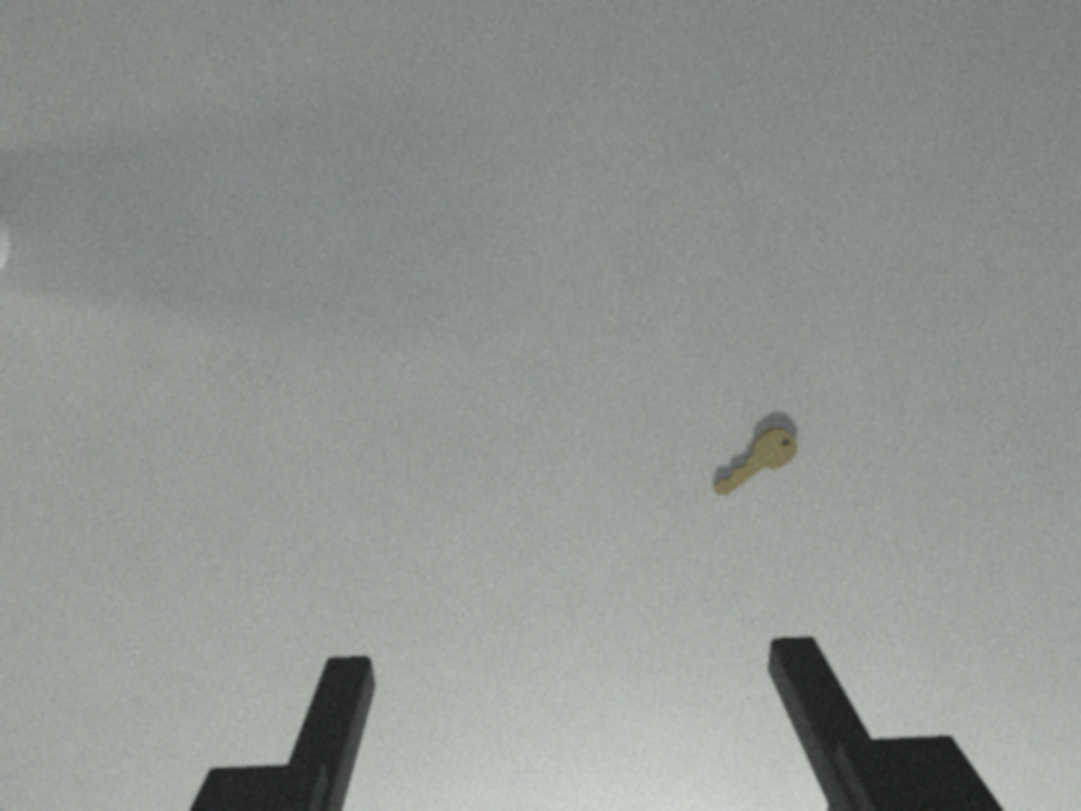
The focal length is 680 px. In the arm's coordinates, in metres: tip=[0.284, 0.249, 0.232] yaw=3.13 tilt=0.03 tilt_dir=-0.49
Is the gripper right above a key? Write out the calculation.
Key: pixel (760, 458)
Going straight down, the gripper lands at: (560, 407)
Gap right in the image ≈ 0.091 m
Gap up in the image ≈ -0.027 m
Image right, in the arm's axes = (cos(yaw), sin(yaw)) = (cos(3.13), sin(3.13)) = (-1.000, 0.012)
Image up, in the arm's axes = (-sin(yaw), cos(yaw)) = (-0.012, -1.000)
Move = gap right × image right + gap up × image up = 0.091 × (-1.000, 0.012) + (-0.027) × (-0.012, -1.000) = (-0.091, 0.028) m
New position = tip + move = (0.284, 0.249) + (-0.091, 0.028) = (0.193, 0.277) m
Distance to move = √((-0.091)² + 0.028²) = 0.095 m
Lined up (within 0.02 m)? 0.095 ≥ 0.02, so no
